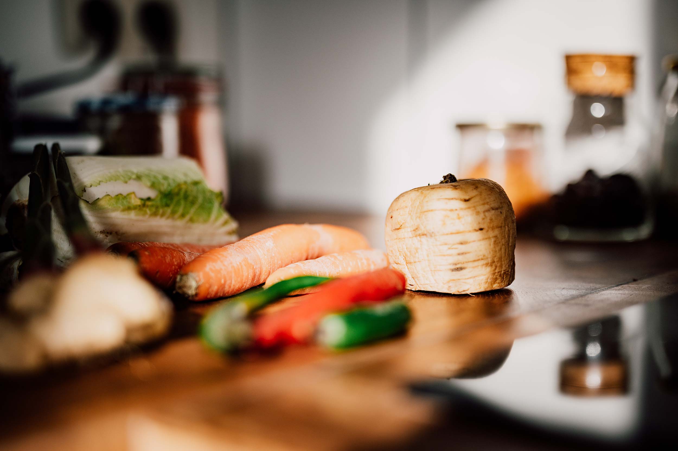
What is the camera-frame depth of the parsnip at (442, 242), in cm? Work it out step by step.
Edges: (384, 235), (515, 235)
True size parallel to the image plane ≈ 9.0 cm
Size in the image = 515 - 384 = 131 px
Focal length ≈ 1330 px
Depth = focal length × true size / size in the image = 1330 × 9.0 / 131 = 91.4 cm
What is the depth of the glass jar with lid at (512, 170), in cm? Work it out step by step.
Edges: (517, 123), (517, 217)
True size parallel to the image plane ≈ 8.2 cm
Size in the image = 217 - 123 = 94 px
Depth = focal length × true size / size in the image = 1330 × 8.2 / 94 = 116.0 cm
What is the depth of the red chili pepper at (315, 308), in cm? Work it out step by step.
Edges: (254, 344), (399, 271)
True size parallel to the image plane ≈ 9.8 cm
Size in the image = √((399 - 254)² + (344 - 271)²) = 162 px
Depth = focal length × true size / size in the image = 1330 × 9.8 / 162 = 80.5 cm
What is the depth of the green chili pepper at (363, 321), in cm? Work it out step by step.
Edges: (315, 336), (411, 315)
True size parallel to the image plane ≈ 5.6 cm
Size in the image = √((411 - 315)² + (336 - 315)²) = 98 px
Depth = focal length × true size / size in the image = 1330 × 5.6 / 98 = 76.0 cm
